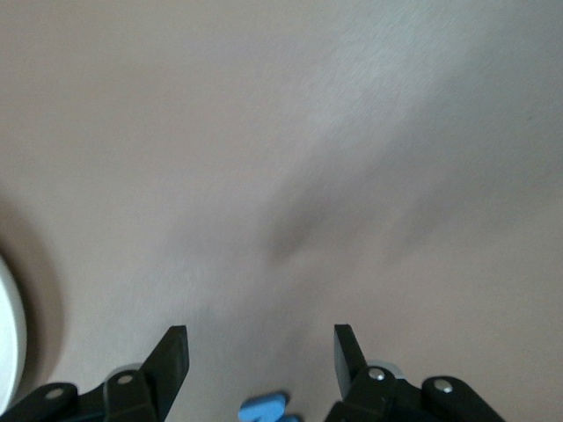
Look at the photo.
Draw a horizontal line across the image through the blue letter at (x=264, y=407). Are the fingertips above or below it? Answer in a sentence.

The fingertips appear above the blue letter at (x=264, y=407) in the image.

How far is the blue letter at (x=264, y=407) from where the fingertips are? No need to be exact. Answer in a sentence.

Right now, the blue letter at (x=264, y=407) is 9 centimeters from the gripper tips.

